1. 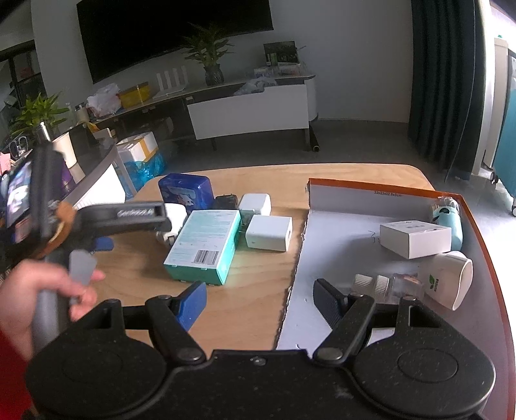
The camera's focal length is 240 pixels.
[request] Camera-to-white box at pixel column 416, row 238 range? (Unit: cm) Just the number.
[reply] 19.1
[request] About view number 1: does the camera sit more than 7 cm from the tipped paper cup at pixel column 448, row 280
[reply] yes
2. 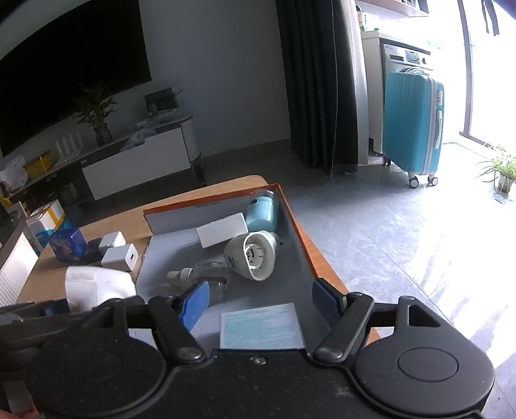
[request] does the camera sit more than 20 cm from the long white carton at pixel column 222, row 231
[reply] yes
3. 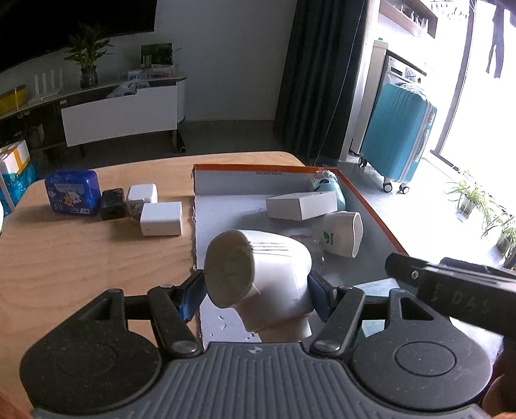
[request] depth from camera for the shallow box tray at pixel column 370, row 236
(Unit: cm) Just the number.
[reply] 25.4
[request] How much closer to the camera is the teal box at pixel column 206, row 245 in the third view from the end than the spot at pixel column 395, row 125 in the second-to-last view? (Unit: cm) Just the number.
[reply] 86.7
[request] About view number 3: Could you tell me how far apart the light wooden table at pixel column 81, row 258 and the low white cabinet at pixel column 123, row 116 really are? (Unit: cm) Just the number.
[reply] 88.8
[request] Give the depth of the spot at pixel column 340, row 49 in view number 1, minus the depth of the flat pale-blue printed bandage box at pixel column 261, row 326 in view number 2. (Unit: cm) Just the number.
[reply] 93.3
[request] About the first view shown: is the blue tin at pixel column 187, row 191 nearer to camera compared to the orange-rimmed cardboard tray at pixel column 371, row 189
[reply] no
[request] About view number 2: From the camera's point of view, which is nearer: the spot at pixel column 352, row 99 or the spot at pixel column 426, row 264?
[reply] spot at pixel column 426, row 264
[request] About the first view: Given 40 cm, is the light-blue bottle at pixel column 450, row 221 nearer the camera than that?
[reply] yes
